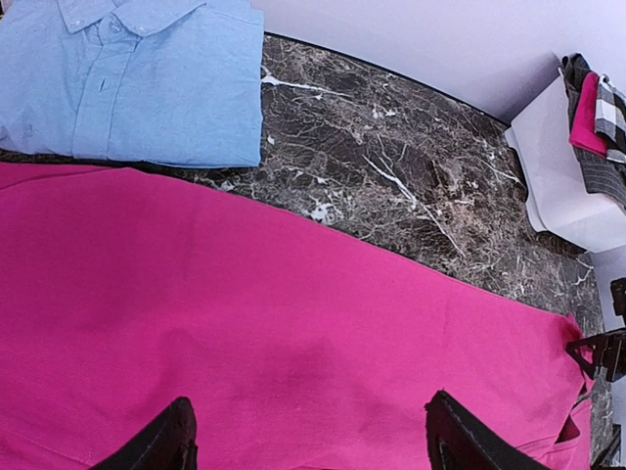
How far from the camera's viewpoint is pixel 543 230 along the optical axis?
0.489 metres

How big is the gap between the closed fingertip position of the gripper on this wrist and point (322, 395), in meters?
0.151

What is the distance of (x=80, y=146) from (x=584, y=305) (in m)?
0.801

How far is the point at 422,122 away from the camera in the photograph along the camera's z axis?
42.8 centimetres

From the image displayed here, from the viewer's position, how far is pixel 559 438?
1.111 ft

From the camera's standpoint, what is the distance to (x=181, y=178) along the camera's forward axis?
0.260 meters

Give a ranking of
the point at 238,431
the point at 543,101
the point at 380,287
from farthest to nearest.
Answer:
the point at 543,101
the point at 380,287
the point at 238,431

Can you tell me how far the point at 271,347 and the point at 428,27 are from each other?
1.490 feet

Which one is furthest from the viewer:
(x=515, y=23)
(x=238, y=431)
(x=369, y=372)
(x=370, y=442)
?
(x=515, y=23)

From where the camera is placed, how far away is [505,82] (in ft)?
1.581

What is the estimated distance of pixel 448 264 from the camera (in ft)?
1.152

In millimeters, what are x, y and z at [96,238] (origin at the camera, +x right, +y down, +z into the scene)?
(-146, 2, 204)

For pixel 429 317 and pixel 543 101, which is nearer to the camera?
pixel 429 317

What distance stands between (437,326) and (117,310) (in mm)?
283

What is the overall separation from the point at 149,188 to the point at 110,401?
0.153 meters

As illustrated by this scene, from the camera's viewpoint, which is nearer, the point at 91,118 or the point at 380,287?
the point at 91,118

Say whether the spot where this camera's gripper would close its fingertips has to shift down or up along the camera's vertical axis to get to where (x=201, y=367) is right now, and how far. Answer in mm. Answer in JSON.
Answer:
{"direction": "down", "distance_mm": 33}

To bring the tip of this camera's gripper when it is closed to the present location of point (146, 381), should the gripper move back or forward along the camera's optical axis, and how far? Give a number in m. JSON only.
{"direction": "forward", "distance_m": 0.094}

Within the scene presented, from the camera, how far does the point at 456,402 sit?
0.080 metres

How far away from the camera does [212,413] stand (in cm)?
19.2

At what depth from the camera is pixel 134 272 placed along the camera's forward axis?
209mm

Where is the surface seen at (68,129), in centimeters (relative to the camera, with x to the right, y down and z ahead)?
(-17.9, -8.1, 20.3)

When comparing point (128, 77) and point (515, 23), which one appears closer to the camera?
point (128, 77)

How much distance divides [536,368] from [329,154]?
398mm

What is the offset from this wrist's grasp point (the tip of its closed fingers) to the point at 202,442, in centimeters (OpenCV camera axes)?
(-6.7, 7.7, 8.8)

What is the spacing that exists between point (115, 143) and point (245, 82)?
12.7 cm

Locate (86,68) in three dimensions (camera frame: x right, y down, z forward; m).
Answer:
(-0.179, -0.138, 0.211)
